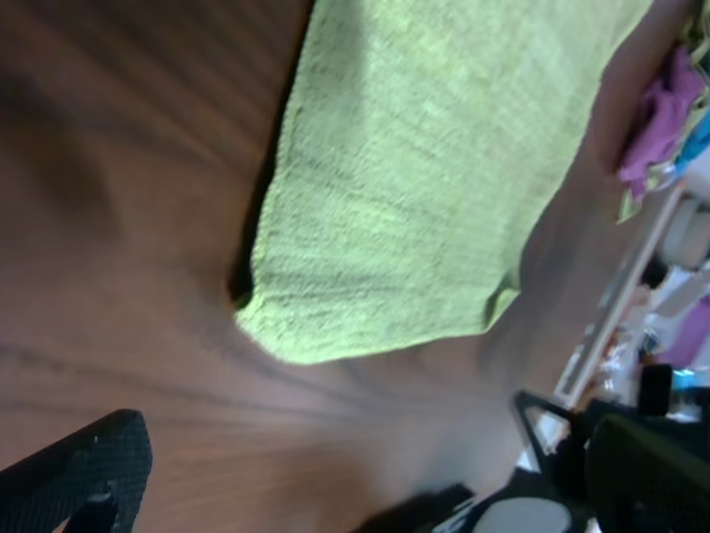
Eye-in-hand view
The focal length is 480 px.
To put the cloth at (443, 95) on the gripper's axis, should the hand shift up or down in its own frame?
up

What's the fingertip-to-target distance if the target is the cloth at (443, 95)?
around 176 millimetres

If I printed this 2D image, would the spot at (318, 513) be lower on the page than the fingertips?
yes

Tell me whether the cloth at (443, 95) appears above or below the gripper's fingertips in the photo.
above

